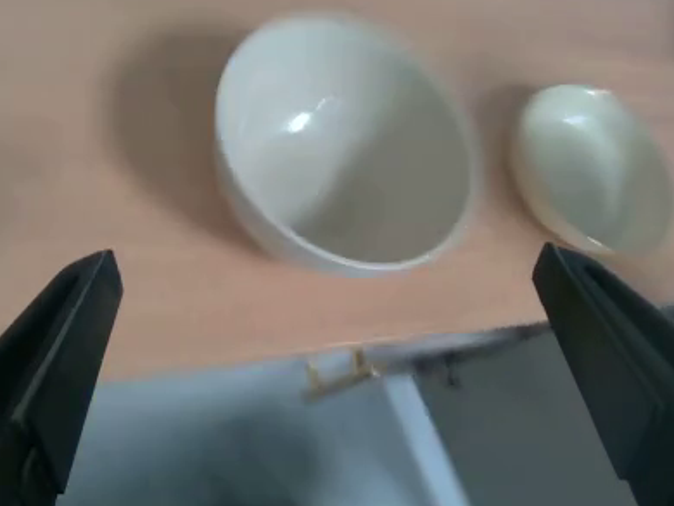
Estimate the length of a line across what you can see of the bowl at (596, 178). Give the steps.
Physical span ≈ 14.2 cm
Edges: (527, 105), (658, 244)
Span in pixels = √((658 − 527)² + (244 − 105)²) = 191 px
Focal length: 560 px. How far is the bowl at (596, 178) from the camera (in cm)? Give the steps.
Depth = focal length × physical span / span in pixels = 560 × 14.2 / 191 = 41.6 cm
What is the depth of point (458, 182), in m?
0.303
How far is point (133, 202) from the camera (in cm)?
29.7
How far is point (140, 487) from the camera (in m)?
0.961
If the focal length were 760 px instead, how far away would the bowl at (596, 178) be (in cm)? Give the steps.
Depth = focal length × physical span / span in pixels = 760 × 14.2 / 191 = 56.5 cm
